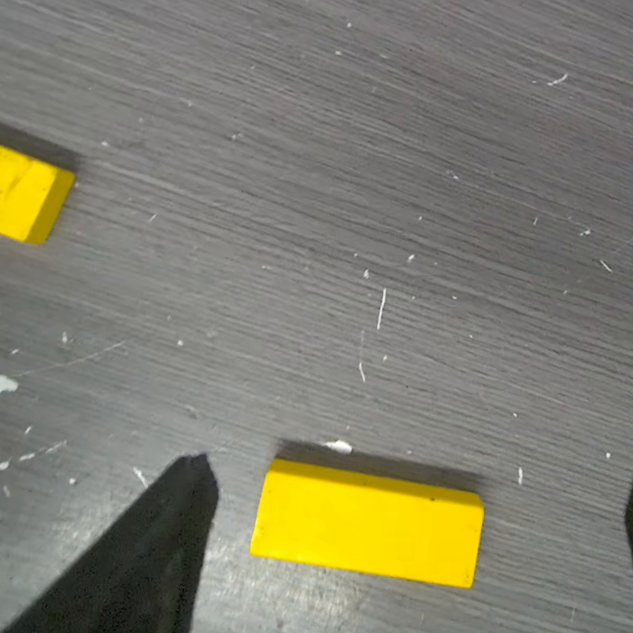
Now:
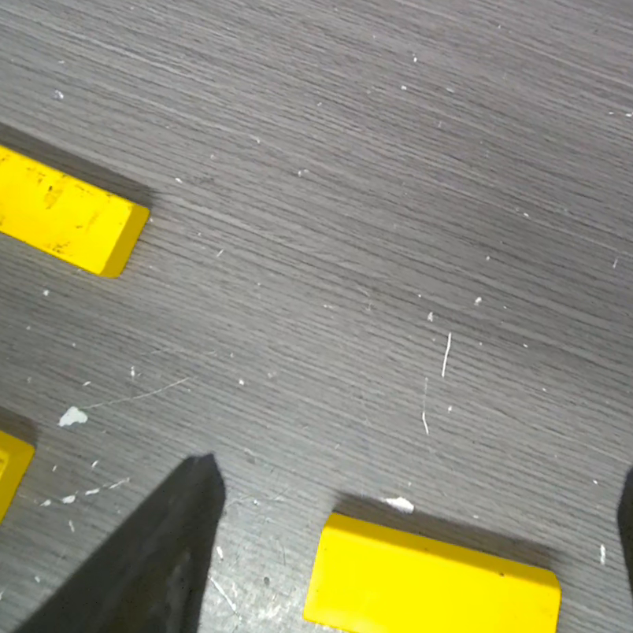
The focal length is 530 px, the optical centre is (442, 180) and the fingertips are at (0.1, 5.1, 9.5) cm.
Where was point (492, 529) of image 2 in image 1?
[424, 461]
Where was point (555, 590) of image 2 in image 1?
[479, 509]
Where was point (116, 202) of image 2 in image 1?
[38, 167]
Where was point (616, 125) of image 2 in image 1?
[538, 93]
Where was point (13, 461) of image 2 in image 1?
out of view
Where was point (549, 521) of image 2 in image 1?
[474, 451]
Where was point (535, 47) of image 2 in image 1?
[465, 16]
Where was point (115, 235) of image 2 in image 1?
[38, 200]
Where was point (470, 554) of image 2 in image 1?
[404, 485]
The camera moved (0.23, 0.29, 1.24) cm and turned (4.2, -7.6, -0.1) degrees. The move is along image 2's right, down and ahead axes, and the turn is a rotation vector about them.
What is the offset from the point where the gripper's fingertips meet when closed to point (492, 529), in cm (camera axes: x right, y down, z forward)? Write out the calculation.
Match in image 1: (424, 461)
Lens distortion: small, but non-square pixels can throw off triangulation
Depth ≈ 20.6 cm
Right of the camera ≈ 2.0 cm
Down from the camera ≈ 12.6 cm
From the fingertips = (right, down, depth) − fingertips = (2.0, 12.6, 20.6) − (0.1, 5.1, 9.5) = (1.9, 7.5, 11.1) cm
Would closing now pinch that exact spot? no
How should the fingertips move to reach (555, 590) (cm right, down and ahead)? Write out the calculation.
Match in image 1: (479, 509)
Lens distortion: small
Without the rotation = (479, 509) rotated by (-4.2, 7.6, 0.1) degrees = (554, 573)
Shift in y = 573 − 590 = -17 px
Pixels from centre = 573 − 180 = 393 px
Depth = (focal length × move down − pixels from centre × move ahead) / shift = (530 × 0.29 − 393 × 1.24) / (-17) = (153.7 − 487.32) / (-17) = -333.62 / (-17) = 19.6 cm
Right of the camera ≈ 4.2 cm
Down from the camera ≈ 14.2 cm
From the fingertips = (right, down, depth) − fingertips = (4.2, 14.2, 19.6) − (0.1, 5.1, 9.5) = (4.1, 9.1, 10.1) cm
Would closing now pinch that exact spot? no
